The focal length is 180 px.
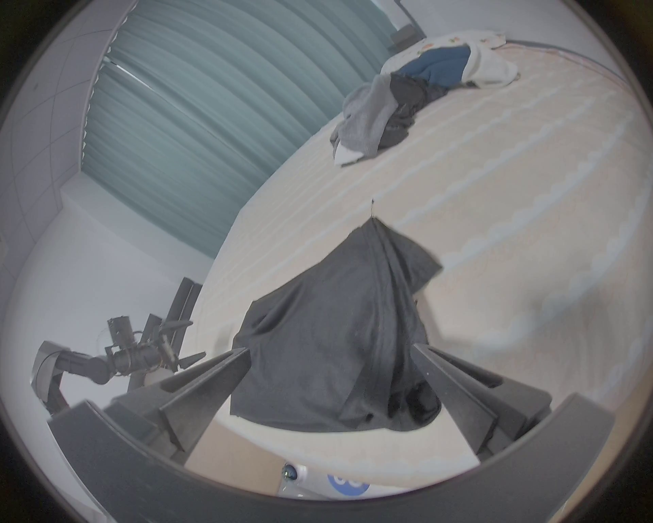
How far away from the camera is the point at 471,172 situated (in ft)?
0.514

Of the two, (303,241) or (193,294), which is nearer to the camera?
(303,241)

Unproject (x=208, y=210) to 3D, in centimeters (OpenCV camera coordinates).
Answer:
(-138.4, -60.3, 180.1)

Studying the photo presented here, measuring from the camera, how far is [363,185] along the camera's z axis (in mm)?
294

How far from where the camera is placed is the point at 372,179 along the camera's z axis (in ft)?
0.932

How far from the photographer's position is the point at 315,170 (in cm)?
53.1

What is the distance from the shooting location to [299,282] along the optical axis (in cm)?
23.4

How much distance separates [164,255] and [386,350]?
2816mm

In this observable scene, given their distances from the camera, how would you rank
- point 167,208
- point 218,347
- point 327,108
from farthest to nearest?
point 167,208 > point 327,108 > point 218,347

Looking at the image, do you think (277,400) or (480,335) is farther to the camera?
(277,400)

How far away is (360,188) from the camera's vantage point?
296mm

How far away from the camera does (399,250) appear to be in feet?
0.533

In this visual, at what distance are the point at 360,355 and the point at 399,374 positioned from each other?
0.035m

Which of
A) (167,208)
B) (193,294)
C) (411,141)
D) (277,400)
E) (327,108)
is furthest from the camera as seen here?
(193,294)

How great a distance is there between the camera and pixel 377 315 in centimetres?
14.3

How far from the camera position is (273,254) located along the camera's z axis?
409 millimetres

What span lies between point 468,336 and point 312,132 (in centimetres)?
166.1

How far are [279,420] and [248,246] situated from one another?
1.848ft

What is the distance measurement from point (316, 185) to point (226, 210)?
1817 mm

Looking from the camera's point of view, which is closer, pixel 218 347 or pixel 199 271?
pixel 218 347

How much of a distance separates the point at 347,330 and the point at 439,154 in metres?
0.266

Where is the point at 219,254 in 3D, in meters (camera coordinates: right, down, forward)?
(-0.697, -0.046, 1.052)

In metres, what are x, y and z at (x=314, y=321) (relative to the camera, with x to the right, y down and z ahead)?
(-0.012, 0.063, 0.183)
